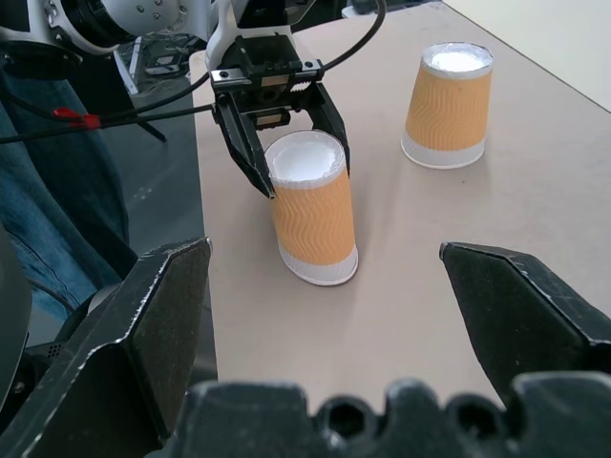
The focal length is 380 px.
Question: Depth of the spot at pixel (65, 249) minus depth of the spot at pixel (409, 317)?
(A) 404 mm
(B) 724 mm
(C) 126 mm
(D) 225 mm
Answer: (A)

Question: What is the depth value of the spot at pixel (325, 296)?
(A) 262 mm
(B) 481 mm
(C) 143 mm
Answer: (A)

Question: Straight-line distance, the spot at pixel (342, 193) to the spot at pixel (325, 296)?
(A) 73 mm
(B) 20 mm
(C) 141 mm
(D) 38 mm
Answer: (A)

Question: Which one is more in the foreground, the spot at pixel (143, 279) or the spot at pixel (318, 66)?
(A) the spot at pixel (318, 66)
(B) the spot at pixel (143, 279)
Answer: (B)

